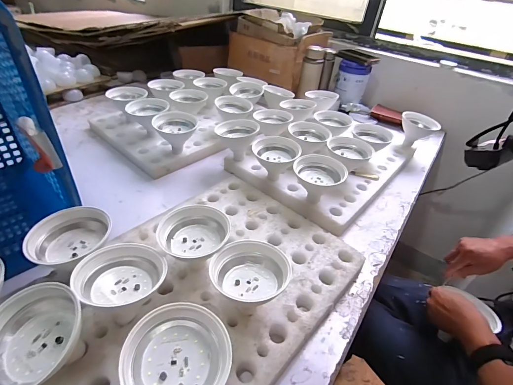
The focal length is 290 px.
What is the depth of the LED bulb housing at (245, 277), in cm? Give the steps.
Endpoints: (222, 295), (279, 248)
Real span ≈ 11.4 cm
Apparent span = √((279 - 222)² + (295 - 248)²) = 74 px
Depth = focal length × real span / apparent span = 290 × 11.4 / 74 = 44.7 cm
